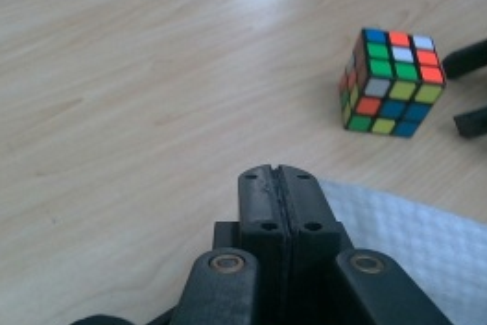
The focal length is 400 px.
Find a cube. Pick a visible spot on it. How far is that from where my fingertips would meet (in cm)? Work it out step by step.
Where the fingertips would meet: at (270, 213), depth ≈ 11.4 cm
Cube: at (391, 82), depth ≈ 27.8 cm
Ahead = object depth - fingertip depth = 27.8 - 11.4 = 16.4 cm
Right of the fingertips ≈ 9.9 cm
Down from the fingertips ≈ -8.0 cm
Straight-line distance = √(ahead² + right² + down²) = √(16.4² + 9.9² + (-8.0)²) = 20.8 cm
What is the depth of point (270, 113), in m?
0.324
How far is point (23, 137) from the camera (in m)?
0.289
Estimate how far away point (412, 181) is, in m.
0.298
